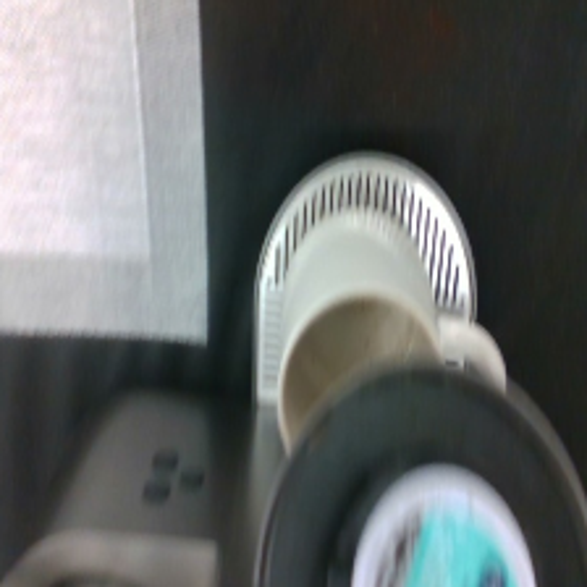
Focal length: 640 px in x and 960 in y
Input: From where the camera stands, is pixel (x=51, y=423) or pixel (x=499, y=554) closer?
Output: pixel (x=499, y=554)
Input: From where the camera stands, is pixel (x=302, y=218) or pixel (x=381, y=454) closer?
Output: pixel (x=381, y=454)
Input: From where the camera stands, is pixel (x=528, y=93) or pixel (x=113, y=347) closer?
Output: pixel (x=528, y=93)
